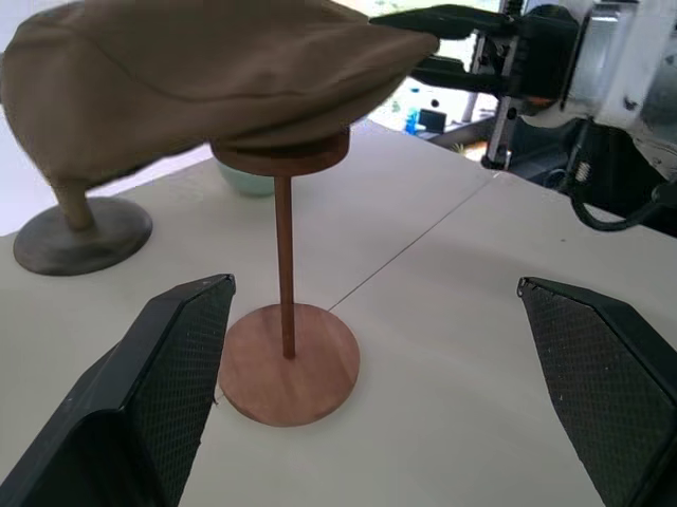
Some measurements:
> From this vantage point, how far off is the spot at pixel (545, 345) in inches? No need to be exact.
4 inches
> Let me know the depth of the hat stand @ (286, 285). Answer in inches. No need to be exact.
13 inches
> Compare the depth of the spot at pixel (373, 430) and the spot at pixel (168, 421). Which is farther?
the spot at pixel (373, 430)
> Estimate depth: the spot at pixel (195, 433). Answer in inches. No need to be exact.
3 inches
